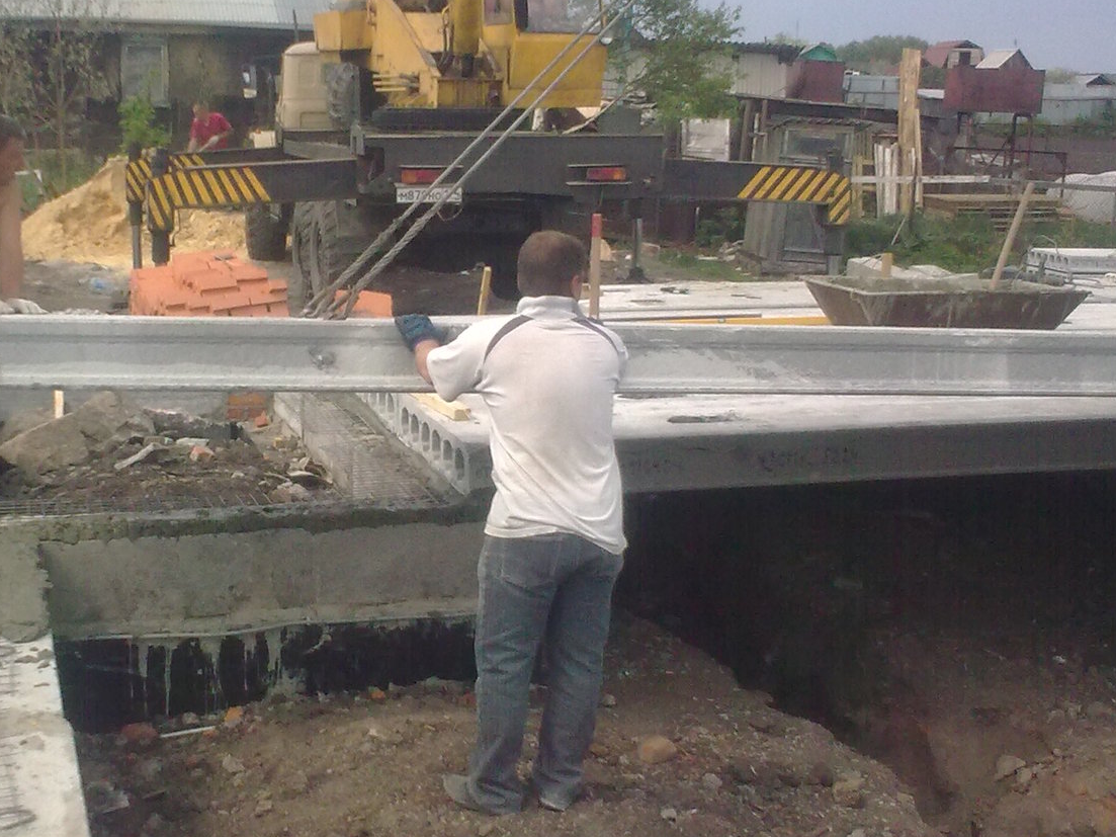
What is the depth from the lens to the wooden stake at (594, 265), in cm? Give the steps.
Edges: (596, 211), (593, 317)
Real size across the line of sight: about 34.6 cm
Apparent size = sqrt((596 - 593)^2 + (317 - 211)^2) = 106 px
Focal length: about 1290 px
Distance from the camera = focal length * real size / apparent size = 1290 * 34.6 / 106 = 421.1 cm
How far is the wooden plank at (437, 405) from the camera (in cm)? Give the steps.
Edges: (412, 397), (470, 415)
Real size across the line of sight: about 23.9 cm
Apparent size = sqrt((470 - 412)^2 + (415 - 397)^2) = 61 px
Distance from the camera = focal length * real size / apparent size = 1290 * 23.9 / 61 = 505.4 cm
